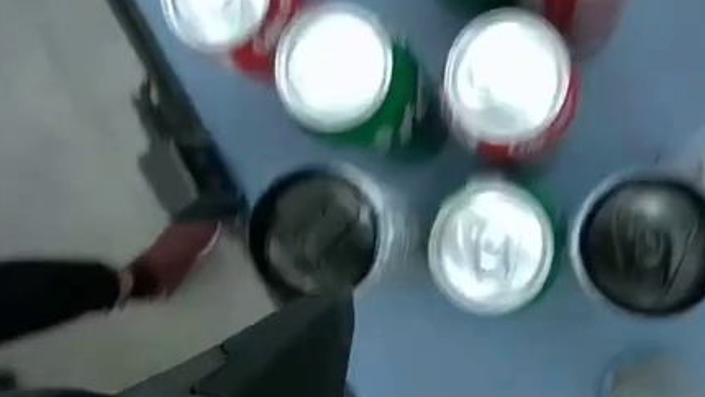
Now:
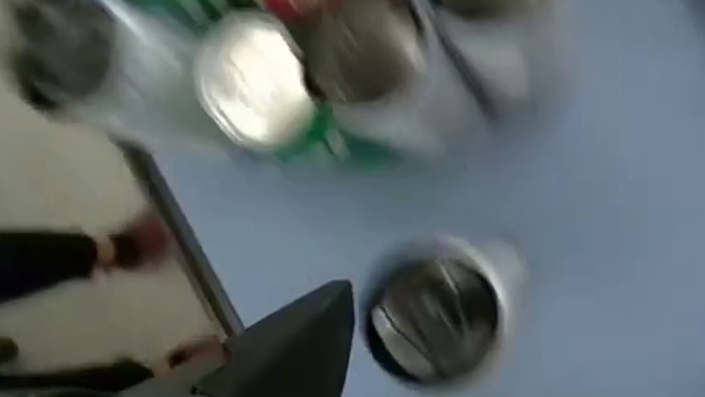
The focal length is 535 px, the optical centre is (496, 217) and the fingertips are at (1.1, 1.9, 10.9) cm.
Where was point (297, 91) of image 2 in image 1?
[533, 260]
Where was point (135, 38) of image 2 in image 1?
[380, 212]
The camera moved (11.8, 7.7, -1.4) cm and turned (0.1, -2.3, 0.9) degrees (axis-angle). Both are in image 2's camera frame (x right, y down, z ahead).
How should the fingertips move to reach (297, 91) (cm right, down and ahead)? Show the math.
Same point in image 1: (533, 260)
Lens distortion: small
With the camera's turn undone = (533, 260) rotated by (-0.1, 2.3, -0.9) degrees = (555, 260)
Parallax in x = 555 - 297 = 258 px
Pixels from centre = 555 - 496 = 59 px
Depth = (focal length * move right - pixels from centre * move ahead) / parallax = (535 * 11.8 - 59 * (-1.4)) / 258 = (6313 - (-82.6)) / 258 = 6395.6 / 258 = 24.8 cm
Right of the camera = (x - centre x) * depth / focal length = (297 - 496) * 24.8 / 535 = -9.2 cm
Down from the camera = (y - centre y) * depth / focal length = (91 - 217) * 24.8 / 535 = -5.8 cm
Offset = (right, down, depth) - fingertips = (-9.2, -5.8, 24.8) - (1.1, 1.9, 10.9) = (-10.3, -7.7, 13.9) cm
Is that point where the fingertips would close? no
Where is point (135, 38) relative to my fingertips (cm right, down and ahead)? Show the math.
Same point in image 1: (380, 212)
Lens distortion: small
With the camera's turn undone = (380, 212) rotated by (-0.1, 2.3, -0.9) degrees = (402, 215)
Parallax in x = 402 - 135 = 267 px
Pixels from centre = 402 - 496 = -94 px
Depth = (focal length * move right - pixels from centre * move ahead) / parallax = (535 * 11.8 - (-94) * (-1.4)) / 267 = (6313 - 131.6) / 267 = 6181.4 / 267 = 23.2 cm
Right of the camera ≈ -16.0 cm
Down from the camera ≈ -7.9 cm
Offset = (right, down, depth) - fingertips = (-16.0, -7.9, 23.2) - (1.1, 1.9, 10.9) = (-17.1, -9.8, 12.3) cm
Is that point where the fingertips would close? no
